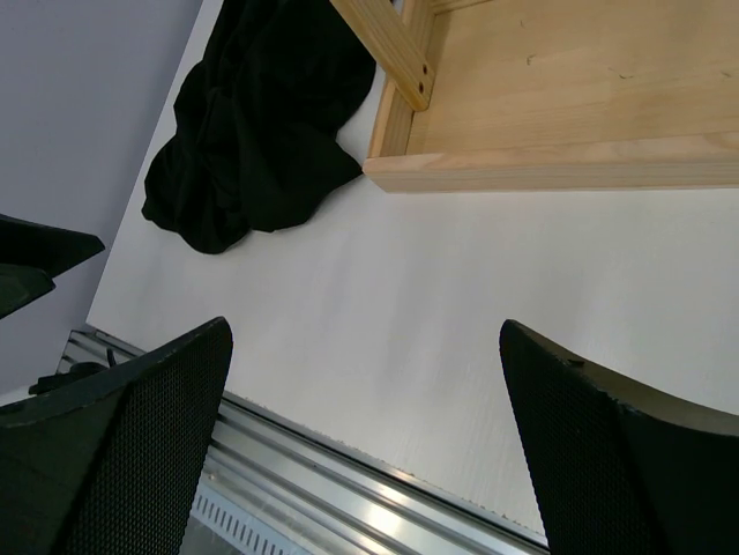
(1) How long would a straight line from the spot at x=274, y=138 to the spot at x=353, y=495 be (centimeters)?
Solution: Approx. 39.2 centimeters
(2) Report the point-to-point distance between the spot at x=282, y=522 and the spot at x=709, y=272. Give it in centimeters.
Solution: Approx. 43.8 centimeters
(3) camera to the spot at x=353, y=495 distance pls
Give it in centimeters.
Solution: Approx. 42.3 centimeters
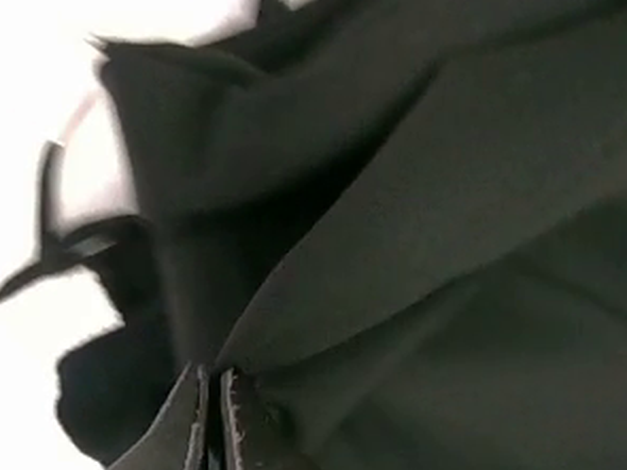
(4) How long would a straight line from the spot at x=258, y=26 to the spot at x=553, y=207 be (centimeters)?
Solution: Approx. 9.1 centimeters
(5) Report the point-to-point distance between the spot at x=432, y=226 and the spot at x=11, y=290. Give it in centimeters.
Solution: Approx. 14.0 centimeters
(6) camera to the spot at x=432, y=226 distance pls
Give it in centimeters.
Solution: Approx. 20.0 centimeters
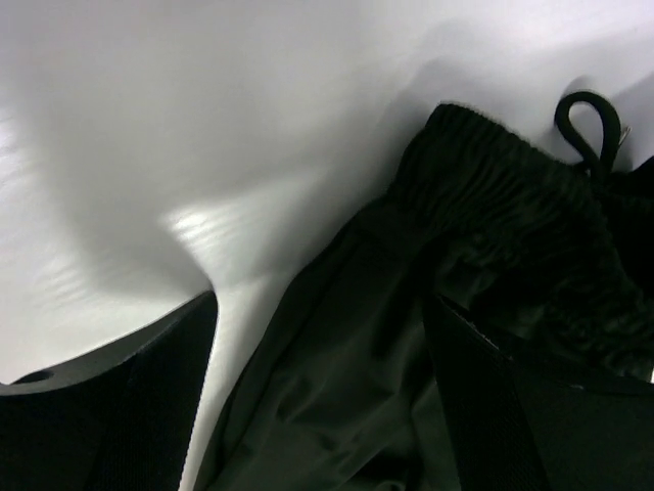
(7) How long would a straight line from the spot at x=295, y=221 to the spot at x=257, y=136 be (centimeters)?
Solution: Approx. 3.6 centimeters
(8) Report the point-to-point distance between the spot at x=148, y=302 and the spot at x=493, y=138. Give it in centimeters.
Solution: Approx. 12.9 centimeters
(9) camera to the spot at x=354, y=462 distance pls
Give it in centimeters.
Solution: Approx. 19.5 centimeters
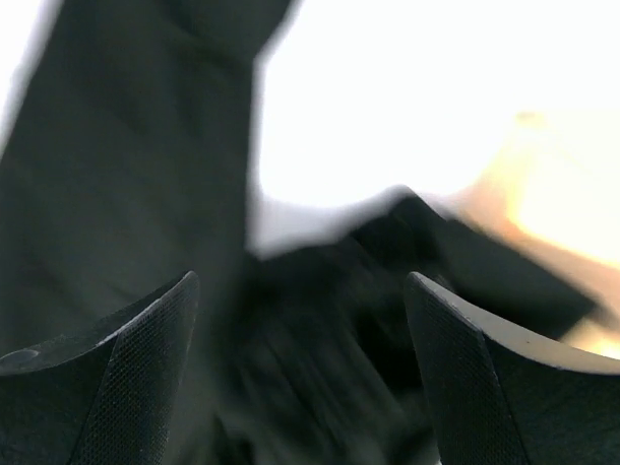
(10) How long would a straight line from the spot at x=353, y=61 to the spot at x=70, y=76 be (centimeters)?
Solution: Approx. 16.4 centimeters
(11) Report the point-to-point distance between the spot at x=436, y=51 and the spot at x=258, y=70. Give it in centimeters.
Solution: Approx. 13.1 centimeters
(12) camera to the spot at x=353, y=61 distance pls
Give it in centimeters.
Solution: Approx. 26.0 centimeters
